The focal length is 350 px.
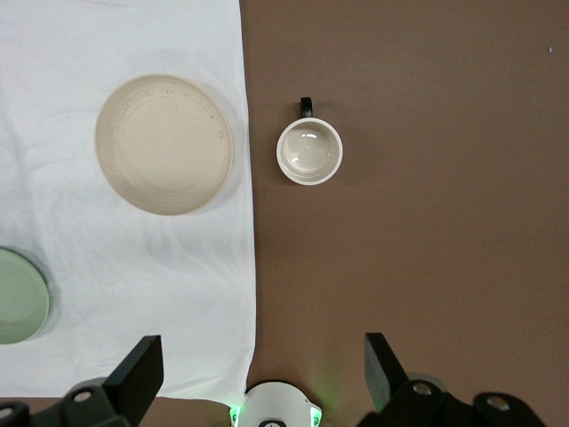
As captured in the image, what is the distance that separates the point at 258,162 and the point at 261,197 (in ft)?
0.196

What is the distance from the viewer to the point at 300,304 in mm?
645

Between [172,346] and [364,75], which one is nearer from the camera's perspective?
[364,75]

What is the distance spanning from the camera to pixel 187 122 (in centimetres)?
56.1

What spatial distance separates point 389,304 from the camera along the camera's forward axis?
64.0 cm

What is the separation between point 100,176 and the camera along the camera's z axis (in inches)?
23.32

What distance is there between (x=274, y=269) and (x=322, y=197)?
0.520ft

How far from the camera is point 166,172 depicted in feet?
1.904

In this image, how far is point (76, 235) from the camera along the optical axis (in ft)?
2.033

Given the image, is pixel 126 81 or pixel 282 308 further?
pixel 282 308

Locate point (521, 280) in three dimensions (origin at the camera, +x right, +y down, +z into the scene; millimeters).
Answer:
(428, 120, 621)

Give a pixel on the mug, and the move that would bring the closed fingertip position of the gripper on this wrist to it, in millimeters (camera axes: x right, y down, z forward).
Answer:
(309, 151), offset (49, -165, 410)

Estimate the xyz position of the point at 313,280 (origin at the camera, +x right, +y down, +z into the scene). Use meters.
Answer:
(0.049, 0.121, 0.633)

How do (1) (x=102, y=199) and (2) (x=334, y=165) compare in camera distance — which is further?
(1) (x=102, y=199)

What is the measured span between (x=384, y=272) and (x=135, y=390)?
0.555 metres

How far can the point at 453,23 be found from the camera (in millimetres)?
523

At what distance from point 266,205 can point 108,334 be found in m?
0.404

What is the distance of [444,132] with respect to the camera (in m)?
0.562
